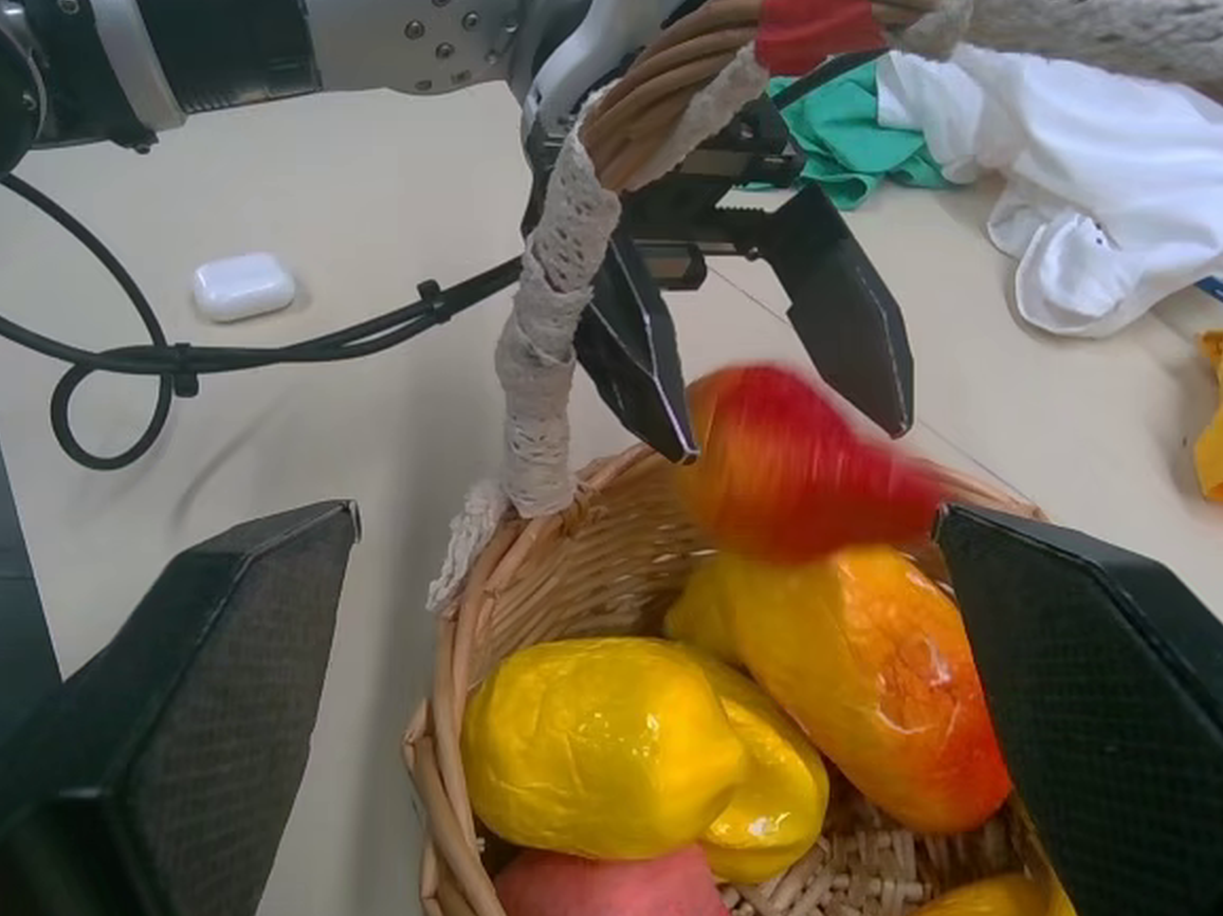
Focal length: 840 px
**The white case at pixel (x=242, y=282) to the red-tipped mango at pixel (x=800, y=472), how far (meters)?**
0.335 m

